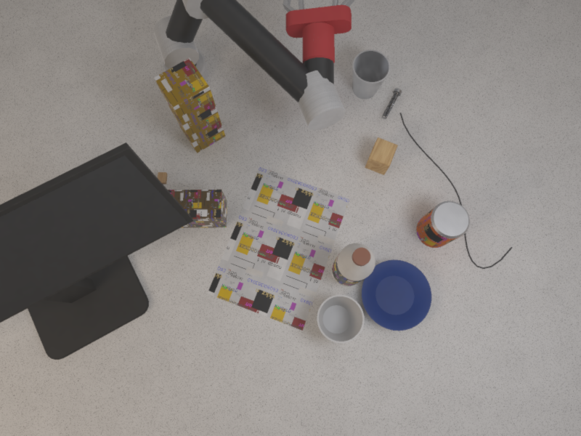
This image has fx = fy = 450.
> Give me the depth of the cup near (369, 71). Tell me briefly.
It's 102.1 cm away.
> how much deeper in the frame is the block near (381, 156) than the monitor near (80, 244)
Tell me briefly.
It's 29.2 cm farther away.
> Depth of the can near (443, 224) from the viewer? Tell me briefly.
About 85.1 cm from the camera.
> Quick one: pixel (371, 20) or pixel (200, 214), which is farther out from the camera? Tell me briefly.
The more distant is pixel (371, 20).
